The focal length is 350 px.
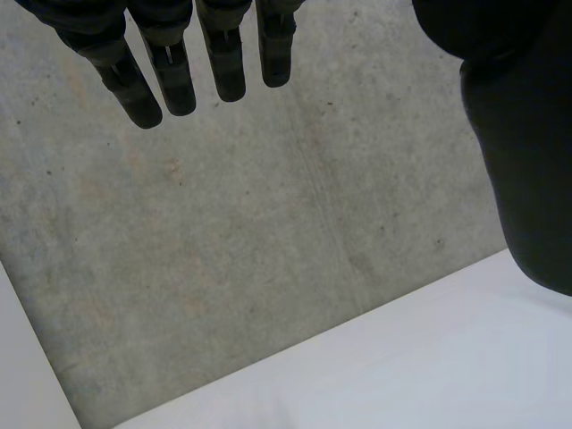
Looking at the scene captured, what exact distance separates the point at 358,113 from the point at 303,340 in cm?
47.2

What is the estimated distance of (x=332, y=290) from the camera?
2.344 ft

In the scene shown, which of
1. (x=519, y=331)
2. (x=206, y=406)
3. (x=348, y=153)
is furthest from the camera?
(x=348, y=153)

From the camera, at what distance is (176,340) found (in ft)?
2.164

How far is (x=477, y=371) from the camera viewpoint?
459 millimetres

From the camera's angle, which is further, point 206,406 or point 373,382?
point 206,406

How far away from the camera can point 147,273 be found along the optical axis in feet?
2.106

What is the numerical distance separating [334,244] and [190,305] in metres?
0.303

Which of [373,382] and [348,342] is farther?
[348,342]

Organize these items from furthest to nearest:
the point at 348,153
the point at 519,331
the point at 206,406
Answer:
the point at 348,153 → the point at 206,406 → the point at 519,331

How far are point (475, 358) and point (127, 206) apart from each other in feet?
1.990

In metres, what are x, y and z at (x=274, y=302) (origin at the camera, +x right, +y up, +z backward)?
(-0.024, -0.168, -0.692)

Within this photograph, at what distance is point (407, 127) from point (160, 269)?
22.25 inches

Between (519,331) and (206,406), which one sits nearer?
(519,331)

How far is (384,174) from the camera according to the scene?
72.0cm

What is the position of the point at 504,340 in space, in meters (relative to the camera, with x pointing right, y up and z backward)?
(0.310, -0.176, -0.495)

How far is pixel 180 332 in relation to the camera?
0.660 m

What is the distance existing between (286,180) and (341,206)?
0.124 metres

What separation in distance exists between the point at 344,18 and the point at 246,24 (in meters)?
0.194

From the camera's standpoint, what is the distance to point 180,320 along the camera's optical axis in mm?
659

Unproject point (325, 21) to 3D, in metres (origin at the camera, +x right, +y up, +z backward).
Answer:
(0.075, 0.379, -0.675)

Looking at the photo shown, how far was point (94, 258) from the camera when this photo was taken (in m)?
0.622

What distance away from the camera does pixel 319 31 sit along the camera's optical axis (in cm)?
67.3
